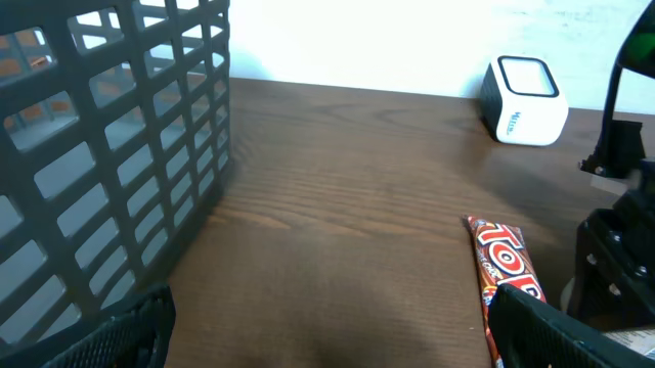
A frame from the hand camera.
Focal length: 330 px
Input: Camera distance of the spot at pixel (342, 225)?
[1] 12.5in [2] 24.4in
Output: 1
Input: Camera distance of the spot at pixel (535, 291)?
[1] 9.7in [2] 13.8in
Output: 1
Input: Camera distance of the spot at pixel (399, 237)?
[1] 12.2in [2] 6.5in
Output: 1
